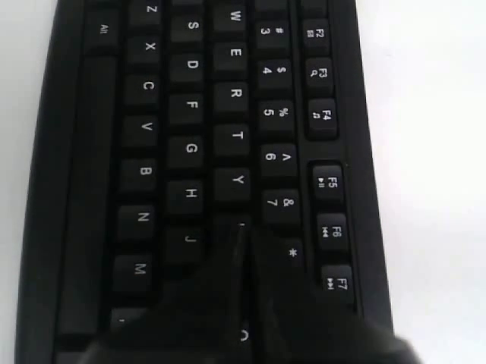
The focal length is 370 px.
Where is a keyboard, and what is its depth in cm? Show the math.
Position in the image: (196, 117)
Endpoints: (30, 182), (374, 182)
Span in the image = 374 - 30 = 344 px
Physical span ≈ 14.2 cm
Depth = focal length · physical span / span in the image = 370 · 14.2 / 344 = 15.3 cm
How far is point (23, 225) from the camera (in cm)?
16.7
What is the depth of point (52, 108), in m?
0.166
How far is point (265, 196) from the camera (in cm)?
14.7
